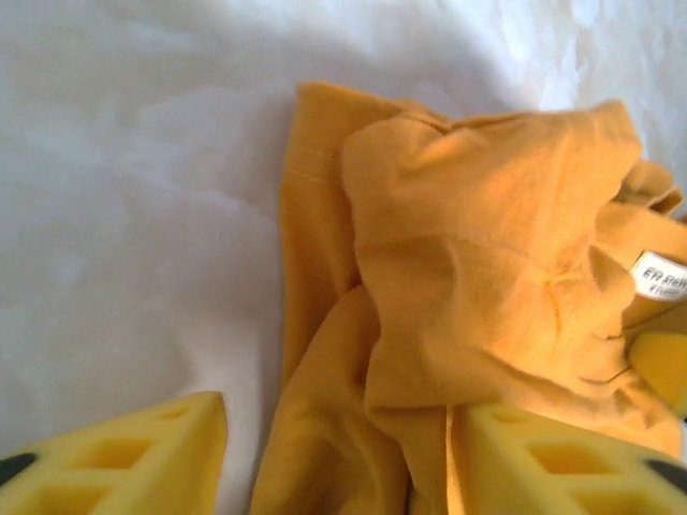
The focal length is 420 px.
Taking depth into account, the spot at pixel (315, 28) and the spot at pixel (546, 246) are 8.4 cm apart.
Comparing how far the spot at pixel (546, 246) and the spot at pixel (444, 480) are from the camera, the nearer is the spot at pixel (444, 480).
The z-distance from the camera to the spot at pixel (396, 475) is 8.8 cm.
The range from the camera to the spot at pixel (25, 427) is 8.3 cm.
